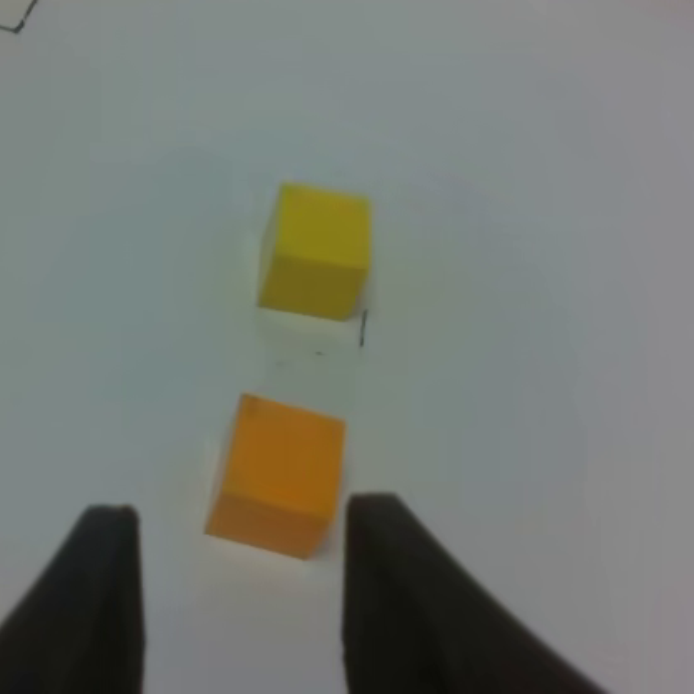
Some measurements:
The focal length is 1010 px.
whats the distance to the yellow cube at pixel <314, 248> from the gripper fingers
30.5 centimetres
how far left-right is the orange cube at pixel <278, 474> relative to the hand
right by 3.1 centimetres
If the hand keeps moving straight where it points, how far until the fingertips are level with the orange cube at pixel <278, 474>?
20.3 centimetres
